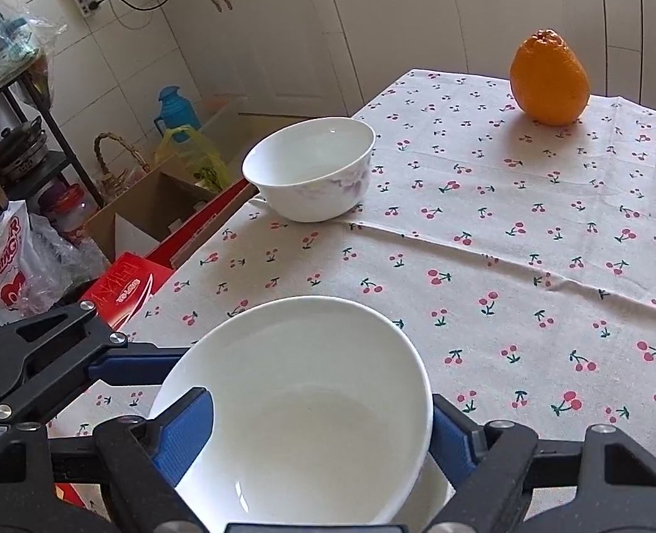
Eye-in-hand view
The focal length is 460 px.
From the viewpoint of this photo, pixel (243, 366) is 17.0cm away.
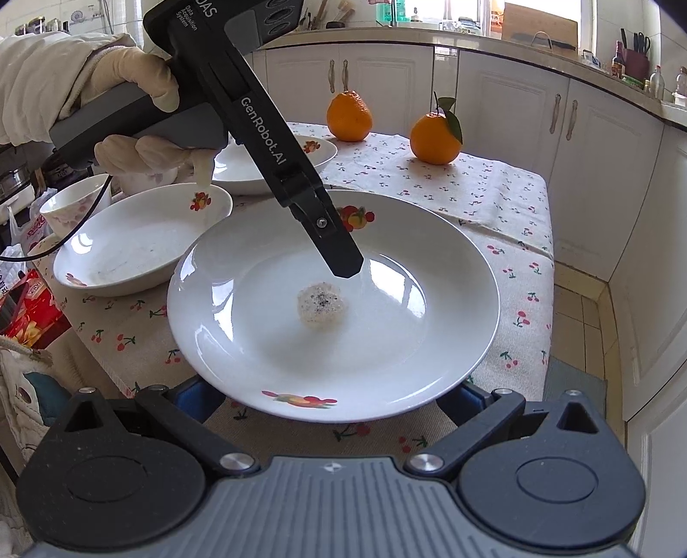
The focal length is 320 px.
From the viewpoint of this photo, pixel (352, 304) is 18.3cm away.
